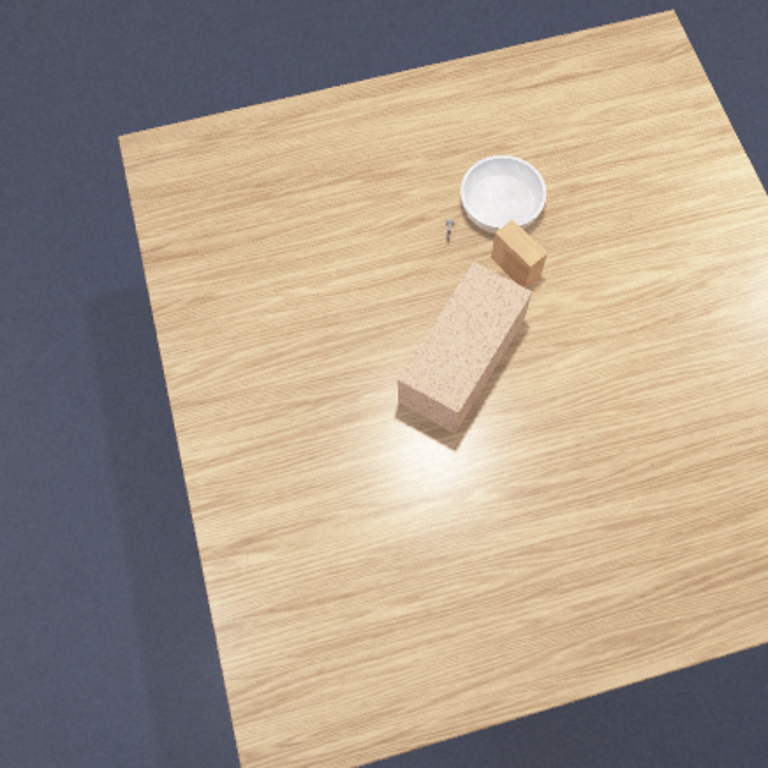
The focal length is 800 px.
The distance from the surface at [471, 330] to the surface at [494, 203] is 281 mm.
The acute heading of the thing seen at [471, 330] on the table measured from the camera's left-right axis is 59°.
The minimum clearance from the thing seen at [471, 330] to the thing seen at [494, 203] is 98 mm.
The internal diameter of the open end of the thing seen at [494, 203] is 124 mm.
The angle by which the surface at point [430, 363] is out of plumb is 90°.
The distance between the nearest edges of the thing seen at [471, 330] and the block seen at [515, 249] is 44 mm.
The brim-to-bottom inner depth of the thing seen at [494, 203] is 31 mm.
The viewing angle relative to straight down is 22°.
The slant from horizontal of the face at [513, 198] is 0°.
